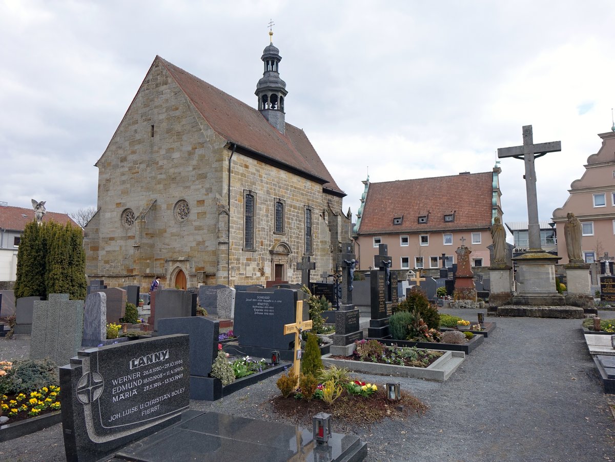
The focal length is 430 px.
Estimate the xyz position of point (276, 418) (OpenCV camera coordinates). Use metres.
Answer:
(-0.39, 2.36, 5.39)

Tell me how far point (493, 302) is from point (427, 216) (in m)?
22.6

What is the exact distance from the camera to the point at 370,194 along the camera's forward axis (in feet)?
142

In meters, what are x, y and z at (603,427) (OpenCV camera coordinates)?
(3.45, 2.29, 4.98)

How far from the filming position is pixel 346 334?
30.5 ft

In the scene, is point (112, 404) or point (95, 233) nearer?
point (112, 404)

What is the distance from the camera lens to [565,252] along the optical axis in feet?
118

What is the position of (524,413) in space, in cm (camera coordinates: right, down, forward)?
(281, 237, 555)

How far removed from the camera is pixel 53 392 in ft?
19.2

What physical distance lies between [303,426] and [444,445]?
5.22 ft

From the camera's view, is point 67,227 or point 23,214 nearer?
point 67,227

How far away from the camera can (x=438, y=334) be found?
982 cm

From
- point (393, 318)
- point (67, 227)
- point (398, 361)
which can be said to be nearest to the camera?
point (398, 361)

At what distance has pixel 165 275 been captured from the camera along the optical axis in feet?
69.8

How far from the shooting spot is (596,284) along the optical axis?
30609 millimetres

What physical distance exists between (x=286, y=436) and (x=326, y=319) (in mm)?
9759

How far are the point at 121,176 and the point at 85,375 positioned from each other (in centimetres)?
2194

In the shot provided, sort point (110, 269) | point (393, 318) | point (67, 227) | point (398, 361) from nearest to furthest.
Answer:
point (398, 361) < point (393, 318) < point (67, 227) < point (110, 269)

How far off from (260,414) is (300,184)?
2229cm

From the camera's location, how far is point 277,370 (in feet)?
26.0

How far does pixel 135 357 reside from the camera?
4277mm

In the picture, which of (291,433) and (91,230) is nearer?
(291,433)

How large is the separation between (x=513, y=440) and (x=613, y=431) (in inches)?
46.8
